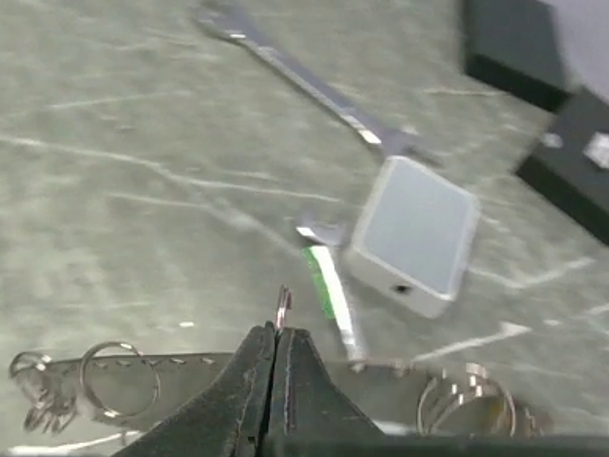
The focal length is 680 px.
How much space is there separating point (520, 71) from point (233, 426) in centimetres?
58.9

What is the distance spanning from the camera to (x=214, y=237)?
40.2 cm

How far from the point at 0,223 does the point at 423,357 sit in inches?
9.73

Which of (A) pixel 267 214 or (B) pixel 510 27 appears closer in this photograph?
(A) pixel 267 214

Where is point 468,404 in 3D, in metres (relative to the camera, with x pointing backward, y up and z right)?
(-0.392, -0.103, 0.096)

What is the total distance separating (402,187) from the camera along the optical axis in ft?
1.502

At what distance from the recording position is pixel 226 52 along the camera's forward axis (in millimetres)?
517

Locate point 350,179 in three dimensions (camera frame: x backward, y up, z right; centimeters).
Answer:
(-47.8, 3.3, 3.2)

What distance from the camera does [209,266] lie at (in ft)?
1.271

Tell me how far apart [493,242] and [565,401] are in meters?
0.124

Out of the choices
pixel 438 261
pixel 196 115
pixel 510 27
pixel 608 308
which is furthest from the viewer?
pixel 510 27

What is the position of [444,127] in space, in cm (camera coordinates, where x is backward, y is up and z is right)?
(-56.1, 8.1, 11.5)

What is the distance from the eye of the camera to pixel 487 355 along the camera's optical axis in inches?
16.67

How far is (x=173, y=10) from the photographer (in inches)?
20.63

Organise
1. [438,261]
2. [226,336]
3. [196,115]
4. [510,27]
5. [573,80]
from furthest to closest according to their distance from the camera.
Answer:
[573,80]
[510,27]
[196,115]
[438,261]
[226,336]

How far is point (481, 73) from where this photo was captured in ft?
2.041

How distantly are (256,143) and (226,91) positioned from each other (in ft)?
0.168

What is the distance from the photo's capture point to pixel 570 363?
0.445 meters

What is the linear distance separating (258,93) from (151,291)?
195 millimetres

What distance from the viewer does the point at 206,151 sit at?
0.444 meters

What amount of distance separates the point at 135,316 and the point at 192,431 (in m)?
0.274

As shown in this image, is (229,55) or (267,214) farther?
(229,55)
